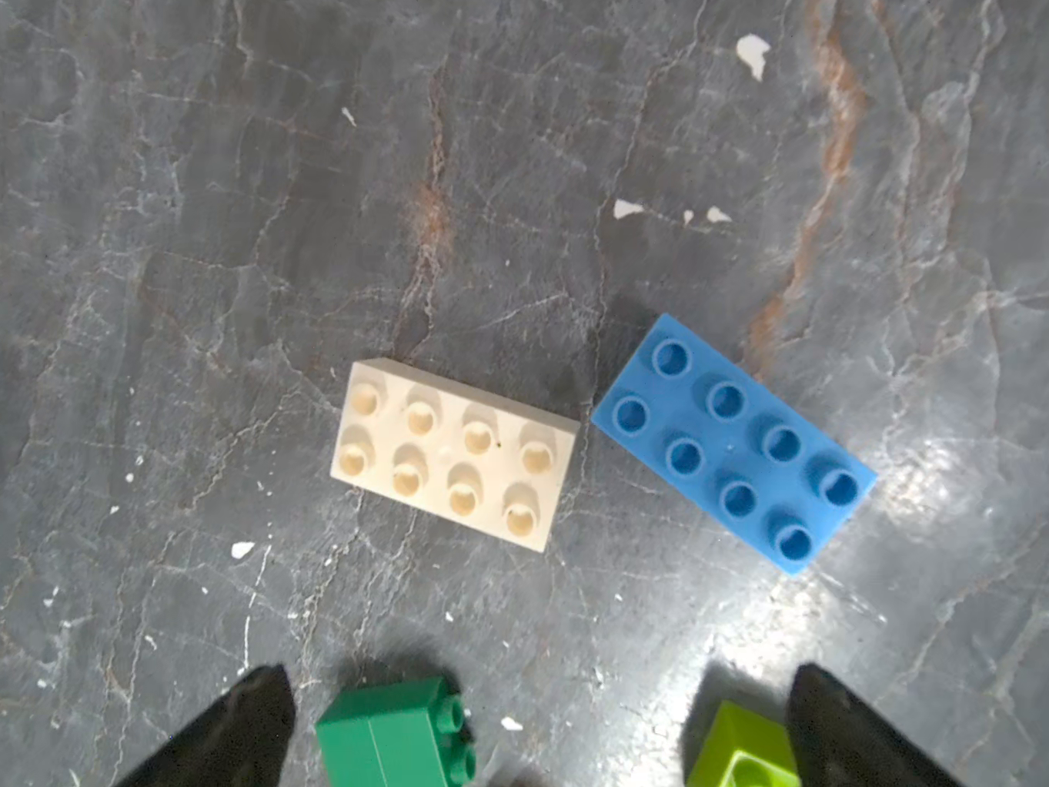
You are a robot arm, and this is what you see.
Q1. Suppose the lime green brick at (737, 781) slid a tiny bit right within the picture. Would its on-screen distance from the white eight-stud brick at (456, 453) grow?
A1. yes

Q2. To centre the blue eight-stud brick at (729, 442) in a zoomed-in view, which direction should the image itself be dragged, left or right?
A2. left

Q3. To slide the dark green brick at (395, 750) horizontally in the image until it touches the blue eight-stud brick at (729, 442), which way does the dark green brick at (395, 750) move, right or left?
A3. right

